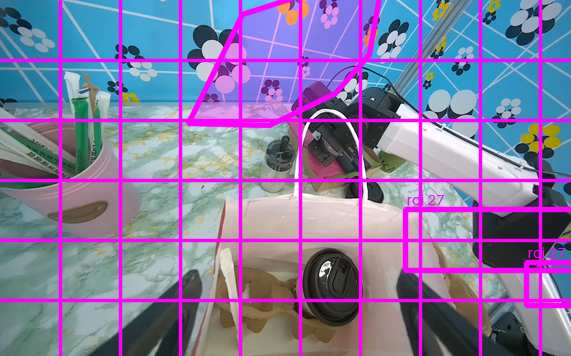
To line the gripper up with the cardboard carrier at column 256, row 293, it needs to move 68 mm to the left.
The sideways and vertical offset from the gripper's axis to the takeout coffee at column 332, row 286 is 48 mm to the right and 169 mm down.
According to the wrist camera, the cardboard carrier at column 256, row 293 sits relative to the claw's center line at 251 mm down.
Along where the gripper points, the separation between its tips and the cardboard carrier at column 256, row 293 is 153 mm.
